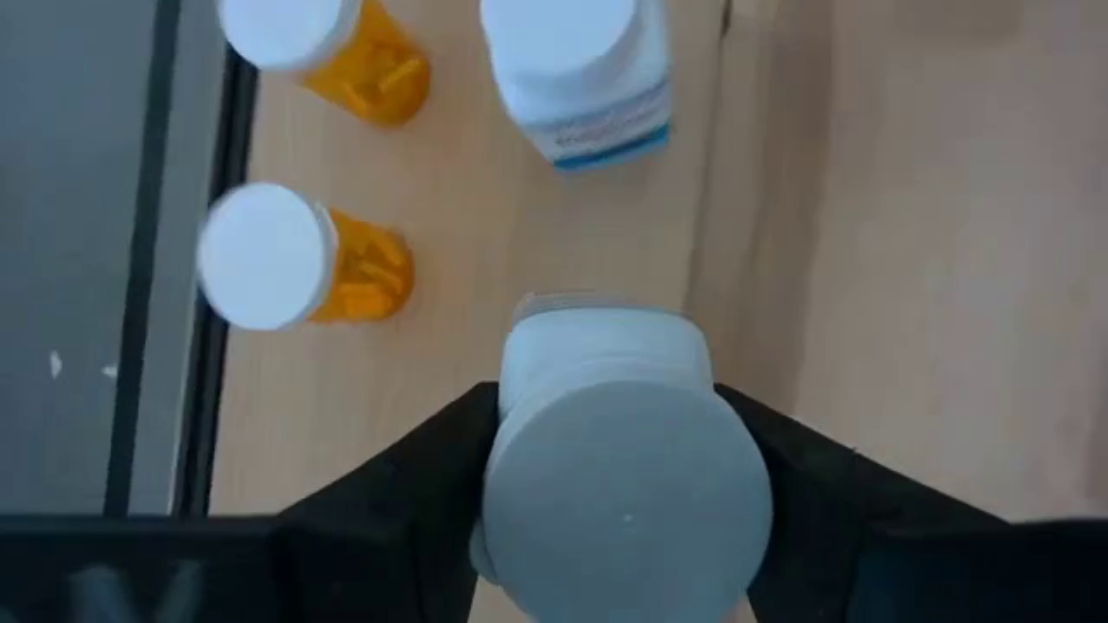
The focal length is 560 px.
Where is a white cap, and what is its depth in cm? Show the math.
Location: (267, 236)
Opposite edges: (255, 330), (276, 184)
Apparent span = √((276 - 255)² + (330 - 184)²) = 148 px
Actual span ≈ 4.4 cm
Depth = focal length · actual span / apparent span = 560 · 4.4 / 148 = 16.6 cm
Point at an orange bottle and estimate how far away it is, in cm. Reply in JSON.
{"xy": [336, 42], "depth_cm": 17.2}
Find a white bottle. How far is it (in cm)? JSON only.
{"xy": [579, 51], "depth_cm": 13.3}
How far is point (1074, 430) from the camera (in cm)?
22.1
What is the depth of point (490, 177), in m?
0.226
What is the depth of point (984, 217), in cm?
22.8
